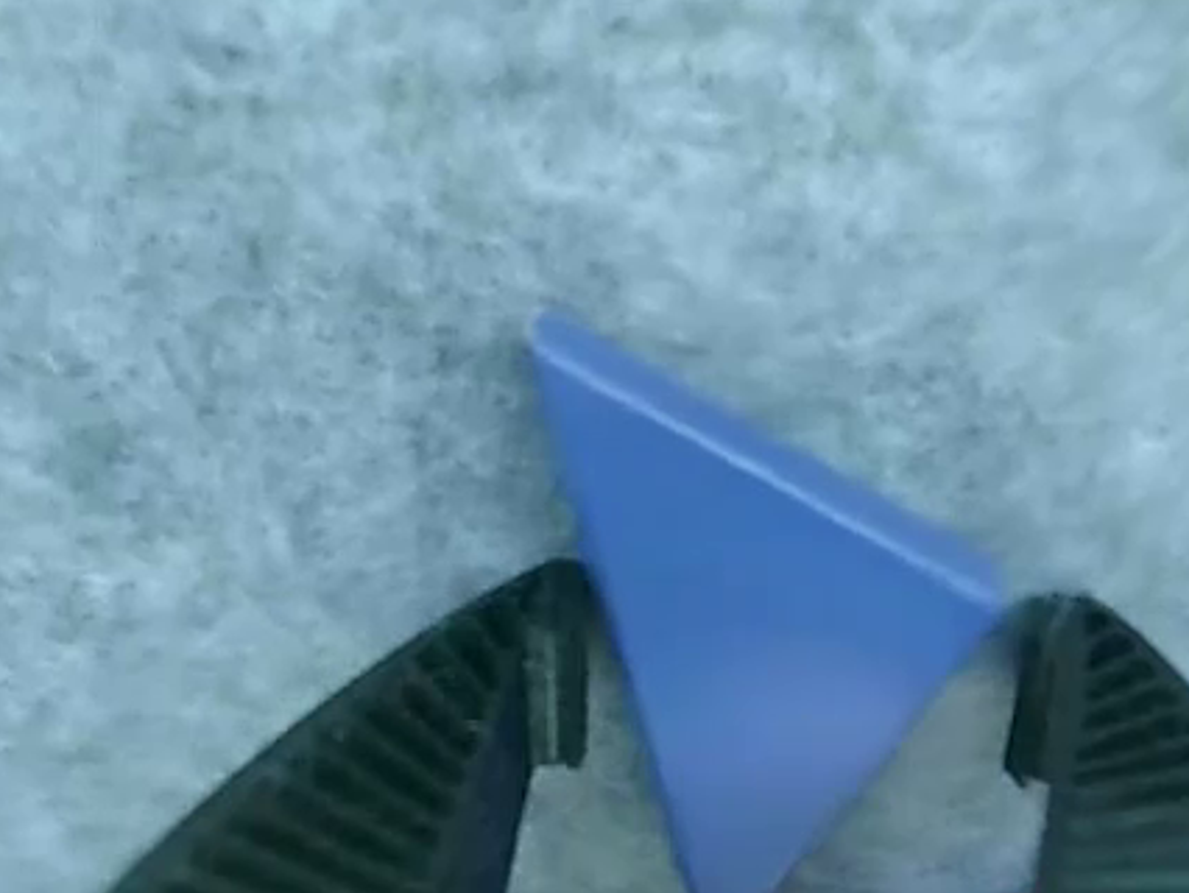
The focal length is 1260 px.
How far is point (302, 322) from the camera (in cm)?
10.9
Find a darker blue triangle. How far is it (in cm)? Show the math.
Pixel: (757, 604)
Edge pixels: (616, 636), (949, 533)
Span in the image = sqrt((949 - 616)^2 + (636 - 533)^2) = 349 px
True span: about 3.0 cm
Depth = focal length * true span / span in the image = 1260 * 3.0 / 349 = 10.8 cm
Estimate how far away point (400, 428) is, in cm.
11.2
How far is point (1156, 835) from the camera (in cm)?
8.8
